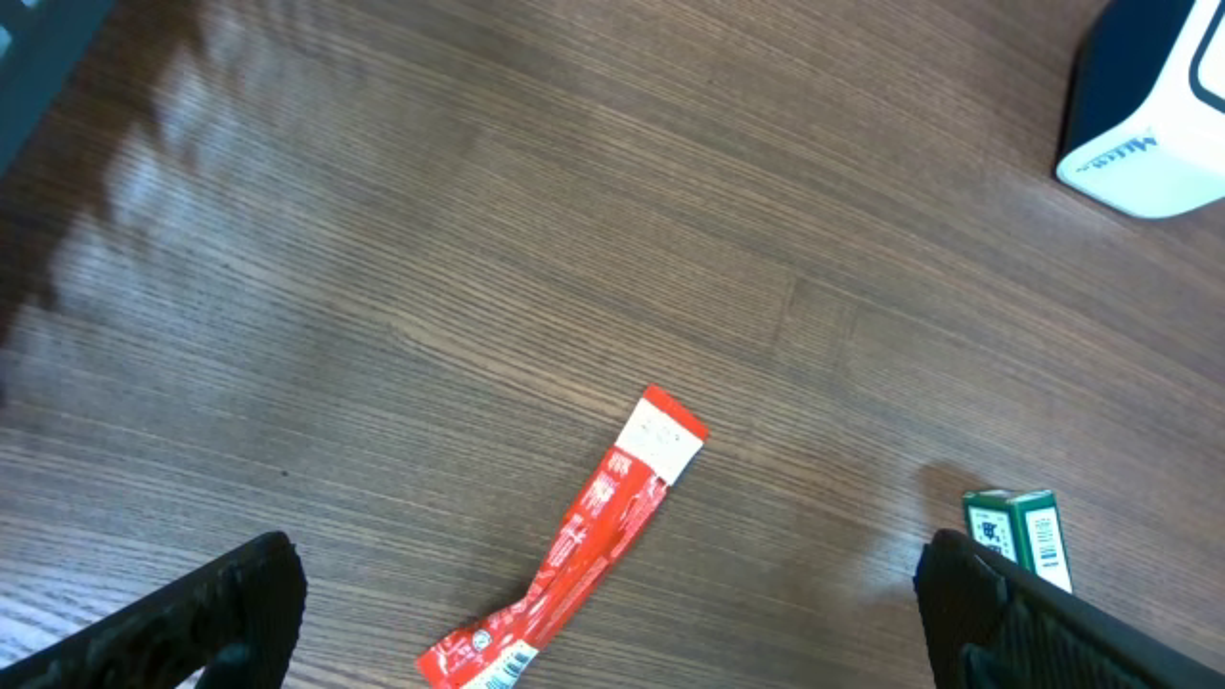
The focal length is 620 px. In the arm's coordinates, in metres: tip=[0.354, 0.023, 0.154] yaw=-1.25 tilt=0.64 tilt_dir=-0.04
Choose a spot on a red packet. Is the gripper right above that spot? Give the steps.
Red packet: at (479, 659)
Spot straight below the gripper: (503, 481)
Offset right in the picture ≈ -0.008 m
Offset up in the picture ≈ -0.068 m
Picture right, in the arm's axes = (cos(yaw), sin(yaw)) = (cos(-1.25), sin(-1.25)) = (0.315, -0.949)
Picture up, in the arm's axes = (-sin(yaw), cos(yaw)) = (0.949, 0.315)
Move = offset right · picture right + offset up · picture up = -0.008 · (0.315, -0.949) + (-0.068) · (0.949, 0.315) = (-0.067, -0.014) m
Goal = tip + move = (0.354, 0.023) + (-0.067, -0.014) = (0.287, 0.009) m
Distance to move = √((-0.067)² + (-0.014)²) = 0.068 m
Lined up (within 0.02 m)? 0.068 ≥ 0.02, so no
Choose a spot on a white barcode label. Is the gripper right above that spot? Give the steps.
White barcode label: at (1044, 517)
Spot straight below the gripper: (503, 481)
Offset right in the picture ≈ 0.245 m
Offset up in the picture ≈ -0.017 m
Picture right, in the arm's axes = (cos(yaw), sin(yaw)) = (cos(-1.25), sin(-1.25)) = (0.315, -0.949)
Picture up, in the arm's axes = (-sin(yaw), cos(yaw)) = (0.949, 0.315)
Move = offset right · picture right + offset up · picture up = 0.245 · (0.315, -0.949) + (-0.017) · (0.949, 0.315) = (0.061, -0.238) m
Goal = tip + move = (0.354, 0.023) + (0.061, -0.238) = (0.415, -0.215) m
Distance to move = √(0.061² + (-0.238)²) = 0.246 m
Lined up (within 0.02 m)? 0.246 ≥ 0.02, so no
